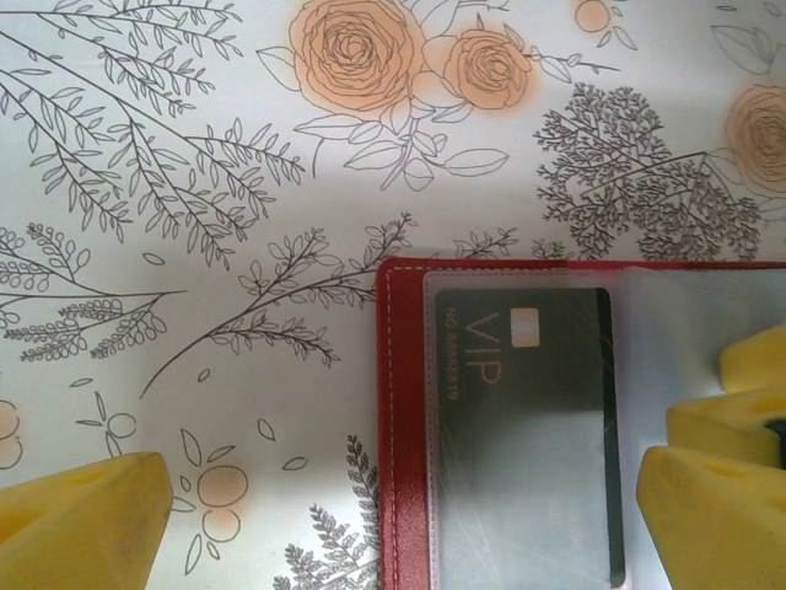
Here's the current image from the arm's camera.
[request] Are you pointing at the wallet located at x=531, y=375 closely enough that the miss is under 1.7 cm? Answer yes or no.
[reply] no
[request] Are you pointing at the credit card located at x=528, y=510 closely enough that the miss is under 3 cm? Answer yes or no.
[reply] no
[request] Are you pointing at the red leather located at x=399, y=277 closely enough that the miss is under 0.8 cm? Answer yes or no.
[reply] no
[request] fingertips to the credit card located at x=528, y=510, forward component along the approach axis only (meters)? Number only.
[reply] 0.025
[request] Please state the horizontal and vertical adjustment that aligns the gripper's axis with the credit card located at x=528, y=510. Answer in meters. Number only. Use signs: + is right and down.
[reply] [0.035, 0.041]
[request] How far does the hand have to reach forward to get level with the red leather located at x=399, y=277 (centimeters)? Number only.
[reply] 5.0
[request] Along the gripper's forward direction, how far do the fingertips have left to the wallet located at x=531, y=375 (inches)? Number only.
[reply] 1.6
